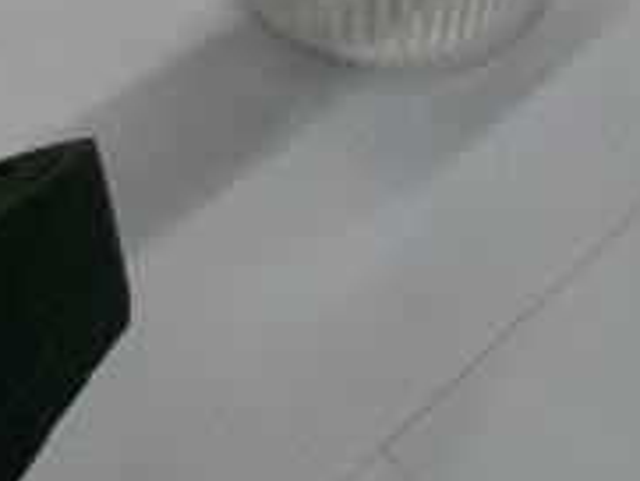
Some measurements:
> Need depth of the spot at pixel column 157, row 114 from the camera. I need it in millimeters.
Roughly 253 millimeters.
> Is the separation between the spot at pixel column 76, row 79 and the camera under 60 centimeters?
Yes.
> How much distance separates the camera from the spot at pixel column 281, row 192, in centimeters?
Roughly 23.6 centimeters.
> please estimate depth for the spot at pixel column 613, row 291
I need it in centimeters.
Roughly 21.5 centimeters.
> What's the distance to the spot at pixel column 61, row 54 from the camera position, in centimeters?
Roughly 26.7 centimeters.
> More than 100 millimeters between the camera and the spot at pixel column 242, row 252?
Yes.
